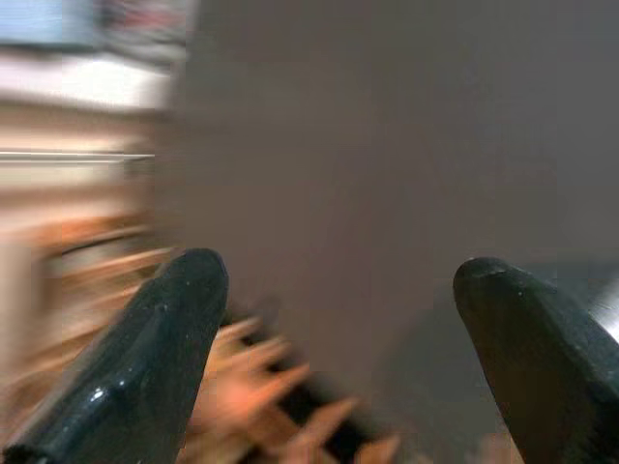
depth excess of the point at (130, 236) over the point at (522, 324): 39 cm
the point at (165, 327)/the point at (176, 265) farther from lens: the point at (176, 265)
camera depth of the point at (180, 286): 7 cm
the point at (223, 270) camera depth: 10 cm
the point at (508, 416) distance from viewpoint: 8 cm
